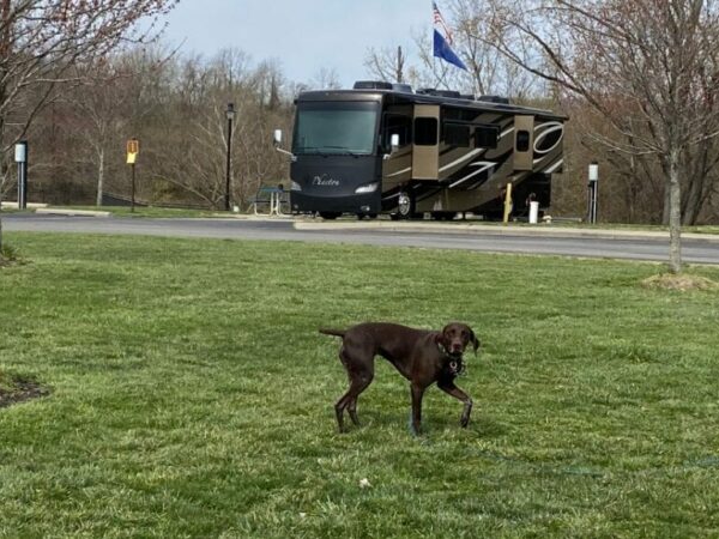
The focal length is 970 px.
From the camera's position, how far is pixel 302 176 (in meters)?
26.5

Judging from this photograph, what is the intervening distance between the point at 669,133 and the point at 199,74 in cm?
4903

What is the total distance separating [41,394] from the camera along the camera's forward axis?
5.99m

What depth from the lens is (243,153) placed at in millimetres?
49864

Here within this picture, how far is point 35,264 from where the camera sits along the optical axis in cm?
1300

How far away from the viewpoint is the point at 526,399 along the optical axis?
626cm

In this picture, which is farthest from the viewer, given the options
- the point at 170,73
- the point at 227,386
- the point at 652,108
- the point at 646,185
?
the point at 170,73

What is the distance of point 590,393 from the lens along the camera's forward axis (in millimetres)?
6475

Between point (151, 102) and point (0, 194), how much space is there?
4372 centimetres

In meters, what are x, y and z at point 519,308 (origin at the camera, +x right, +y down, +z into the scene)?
(1.72, 0.42, 10.35)

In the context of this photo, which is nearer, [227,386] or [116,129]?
[227,386]

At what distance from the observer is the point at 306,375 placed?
22.5ft

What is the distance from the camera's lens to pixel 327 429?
5.37m

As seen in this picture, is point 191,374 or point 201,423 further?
point 191,374

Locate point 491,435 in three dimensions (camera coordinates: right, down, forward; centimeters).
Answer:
(74, 92, 535)

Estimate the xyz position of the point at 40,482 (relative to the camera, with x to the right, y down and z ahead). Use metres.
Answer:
(-1.42, 0.94, 4.32)

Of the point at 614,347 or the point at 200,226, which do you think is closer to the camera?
the point at 614,347

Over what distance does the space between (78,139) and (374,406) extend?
44131mm

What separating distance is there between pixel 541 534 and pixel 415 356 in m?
1.49

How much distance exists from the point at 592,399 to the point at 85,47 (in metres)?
4.23

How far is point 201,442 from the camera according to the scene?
5.05 m

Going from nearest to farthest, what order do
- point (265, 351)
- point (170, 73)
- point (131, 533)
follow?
point (131, 533)
point (265, 351)
point (170, 73)

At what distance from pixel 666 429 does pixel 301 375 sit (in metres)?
2.55
